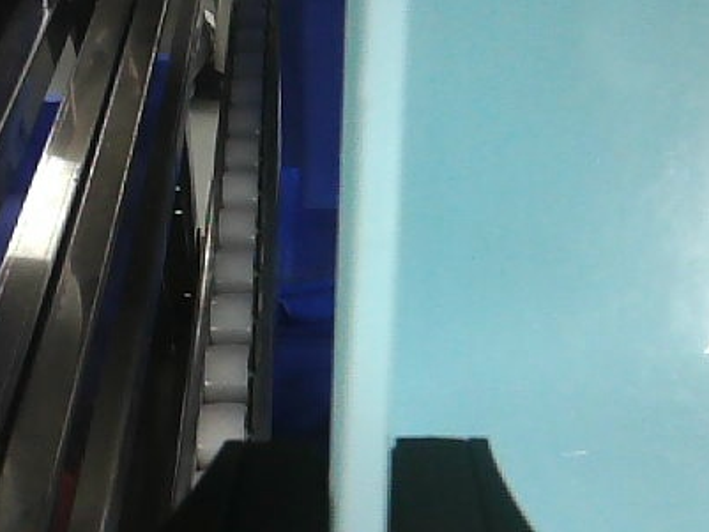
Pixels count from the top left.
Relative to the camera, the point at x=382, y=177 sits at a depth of 10cm.
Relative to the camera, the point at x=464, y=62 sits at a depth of 18cm.
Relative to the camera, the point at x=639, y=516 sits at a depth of 21cm.
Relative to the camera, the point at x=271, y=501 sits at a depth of 9cm.
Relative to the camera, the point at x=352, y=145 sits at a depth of 10cm.
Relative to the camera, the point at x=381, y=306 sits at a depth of 10cm.
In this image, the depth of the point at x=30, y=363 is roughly 41cm.
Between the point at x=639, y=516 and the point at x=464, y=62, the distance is 11cm.
